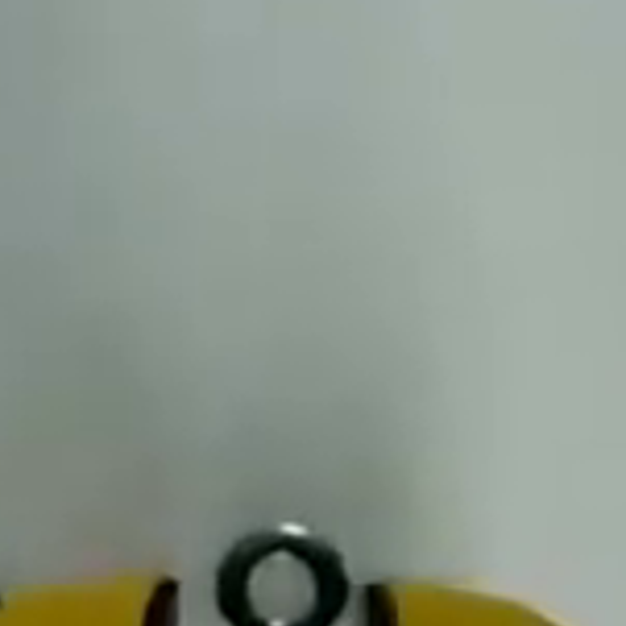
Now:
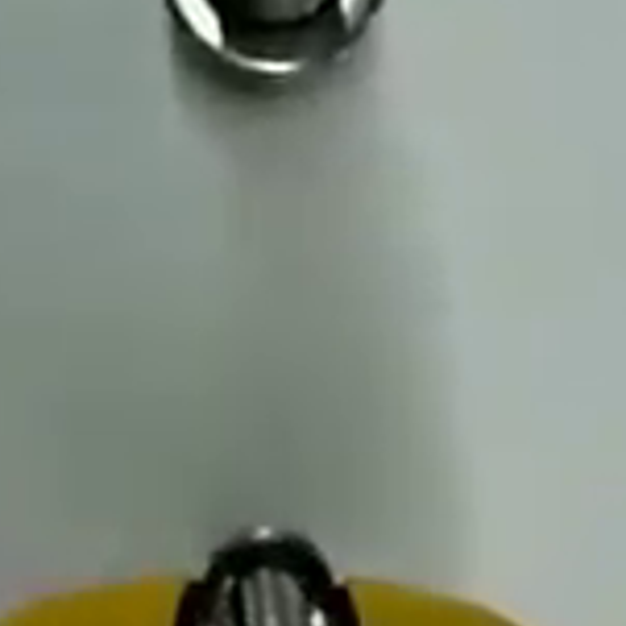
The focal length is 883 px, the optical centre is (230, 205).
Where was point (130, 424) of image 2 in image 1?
out of view
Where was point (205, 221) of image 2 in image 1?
out of view
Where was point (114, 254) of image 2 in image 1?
out of view
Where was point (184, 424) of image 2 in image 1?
out of view
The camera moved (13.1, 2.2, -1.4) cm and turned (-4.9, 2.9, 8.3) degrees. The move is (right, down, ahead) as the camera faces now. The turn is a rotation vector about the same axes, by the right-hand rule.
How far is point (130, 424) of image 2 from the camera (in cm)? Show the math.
Match in image 1: out of view, so can't triangulate
Estimated depth: about 13.8 cm
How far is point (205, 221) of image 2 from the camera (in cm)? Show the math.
Match in image 1: out of view, so can't triangulate
Estimated depth: about 14.5 cm
